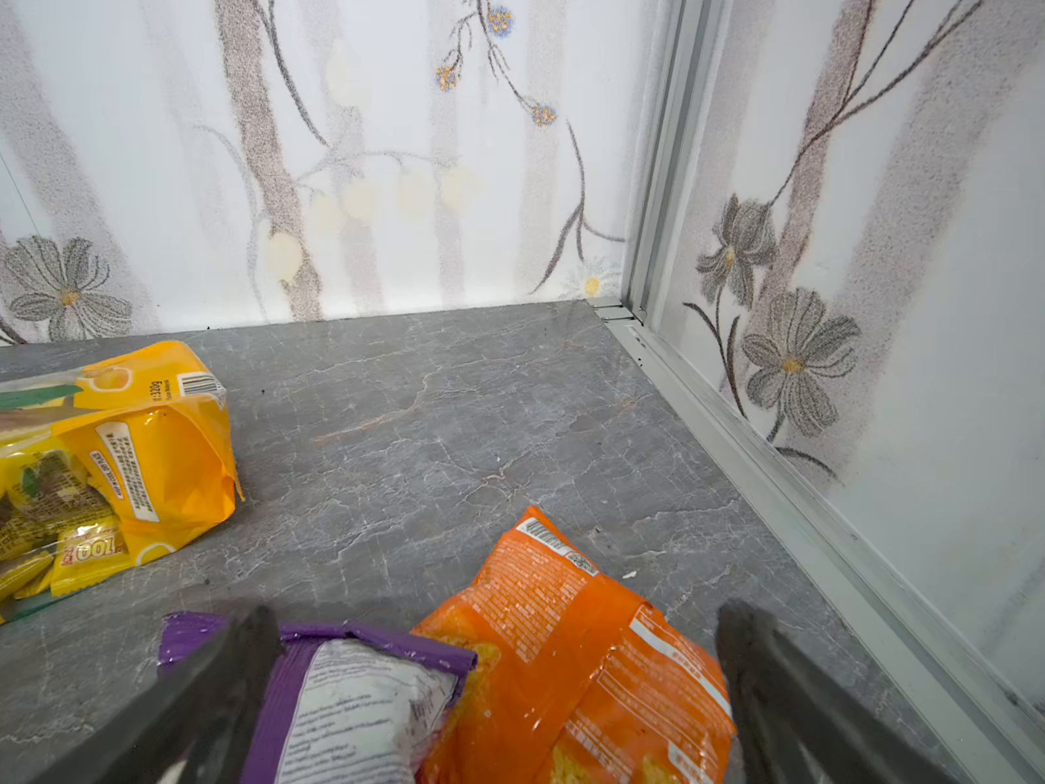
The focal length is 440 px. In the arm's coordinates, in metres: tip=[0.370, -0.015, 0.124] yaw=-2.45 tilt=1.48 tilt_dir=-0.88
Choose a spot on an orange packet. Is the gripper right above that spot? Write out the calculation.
Orange packet: at (595, 698)
Spot straight below the gripper: below the picture
Error right in the picture ≈ 0.039 m
Error up in the picture ≈ 0.028 m
Picture right, in the arm's axes = (cos(yaw), sin(yaw)) = (cos(-2.45), sin(-2.45)) = (-0.770, -0.638)
Picture up, in the arm's axes = (-sin(yaw), cos(yaw)) = (0.638, -0.770)
Move = error right × picture right + error up × picture up = 0.039 × (-0.770, -0.638) + 0.028 × (0.638, -0.770) = (-0.012, -0.046) m
Goal = tip + move = (0.370, -0.015) + (-0.012, -0.046) = (0.358, -0.061) m
Distance to move = √((-0.012)² + (-0.046)²) = 0.048 m
Lined up (within 0.02 m)? 0.048 ≥ 0.02, so no
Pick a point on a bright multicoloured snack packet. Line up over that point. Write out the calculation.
Bright multicoloured snack packet: at (29, 485)
Spot straight below the gripper: below the picture
Error right in the picture ≈ -0.197 m
Error up in the picture ≈ 0.085 m
Picture right, in the arm's axes = (cos(yaw), sin(yaw)) = (cos(-2.45), sin(-2.45)) = (-0.770, -0.638)
Picture up, in the arm's axes = (-sin(yaw), cos(yaw)) = (0.638, -0.770)
Move = error right × picture right + error up × picture up = -0.197 × (-0.770, -0.638) + 0.085 × (0.638, -0.770) = (0.206, 0.060) m
Goal = tip + move = (0.370, -0.015) + (0.206, 0.060) = (0.576, 0.045) m
Distance to move = √(0.206² + 0.060²) = 0.215 m
Lined up to begin with (within 0.02 m)? 0.215 ≥ 0.02, so no
